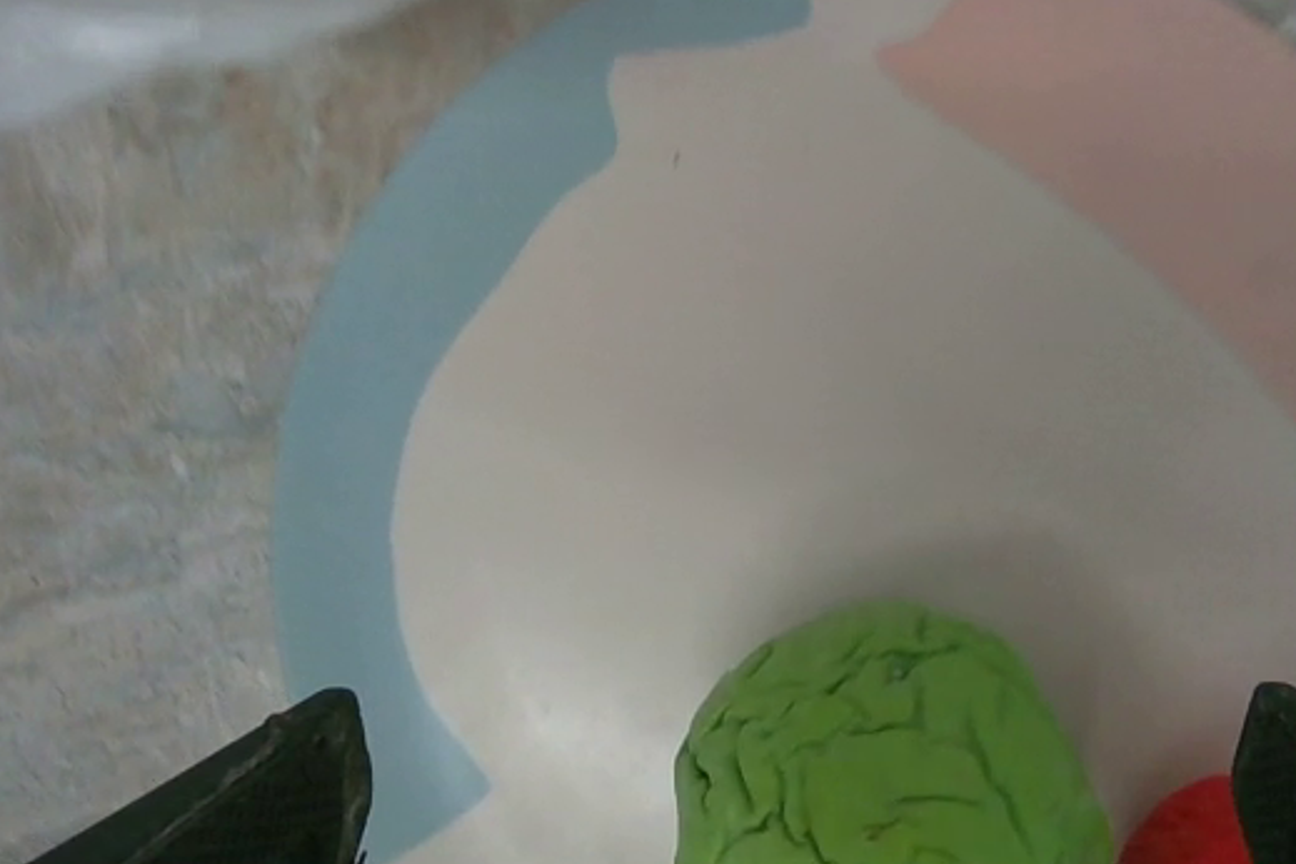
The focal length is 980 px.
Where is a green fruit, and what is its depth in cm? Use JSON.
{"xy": [887, 807], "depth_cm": 13.2}
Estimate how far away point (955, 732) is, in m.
0.138
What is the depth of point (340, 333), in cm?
21.7
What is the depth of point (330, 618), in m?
0.212
